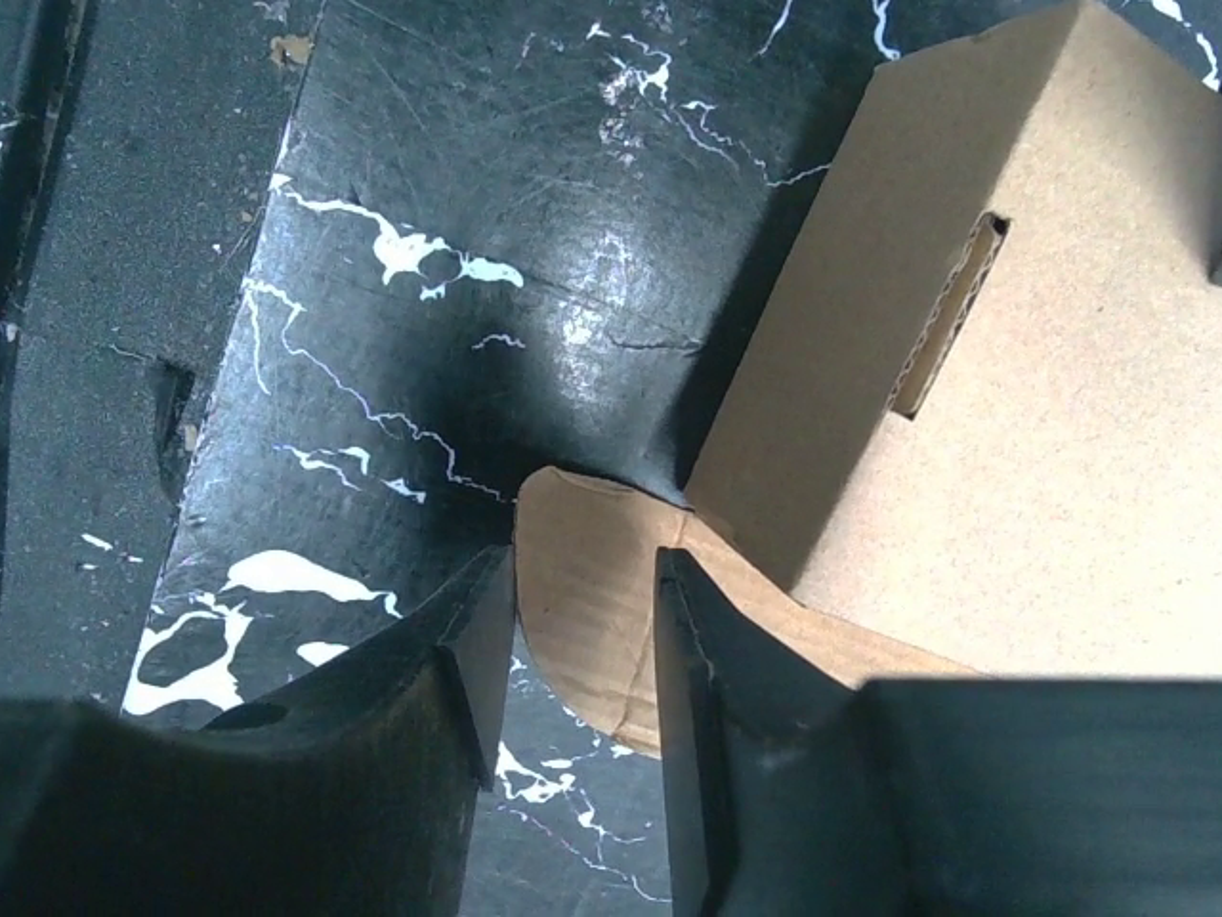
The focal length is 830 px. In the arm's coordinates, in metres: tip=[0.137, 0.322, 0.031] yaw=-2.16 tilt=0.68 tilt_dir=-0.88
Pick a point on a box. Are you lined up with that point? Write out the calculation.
Box: at (1070, 459)
Where the gripper would land if lowered vertically: (573, 553)
Offset right in the picture ≈ 0.069 m
Offset up in the picture ≈ 0.023 m
Picture right, in the arm's axes = (cos(yaw), sin(yaw)) = (cos(-2.16), sin(-2.16)) = (-0.556, -0.831)
Picture up, in the arm's axes = (-sin(yaw), cos(yaw)) = (0.831, -0.556)
Move = offset right × picture right + offset up × picture up = 0.069 × (-0.556, -0.831) + 0.023 × (0.831, -0.556) = (-0.019, -0.070) m
Target = tip + move = (0.137, 0.322) + (-0.019, -0.070) = (0.118, 0.252) m
Distance to move = √((-0.019)² + (-0.070)²) = 0.073 m
Lined up (within 0.02 m)? 0.073 ≥ 0.02, so no
